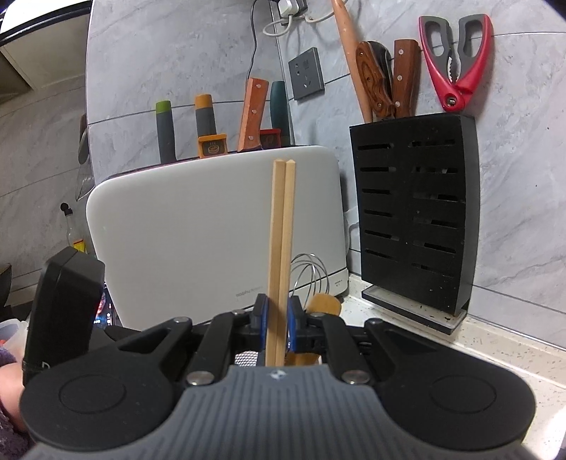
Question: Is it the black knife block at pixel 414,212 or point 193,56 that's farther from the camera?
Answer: point 193,56

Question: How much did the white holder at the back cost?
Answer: Can't tell from the photo.

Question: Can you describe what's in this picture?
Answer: A black gripper holds two thin wooden sticks in front of a white holder and a black slotted holder with knives and scissors, against a grey marble-look wall.

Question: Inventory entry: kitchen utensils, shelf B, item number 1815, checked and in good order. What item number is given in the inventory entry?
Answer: Item number 1815.

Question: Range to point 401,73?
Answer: 26 centimetres

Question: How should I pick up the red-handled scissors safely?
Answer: Hold them by the handles and keep the blades closed and pointed down.

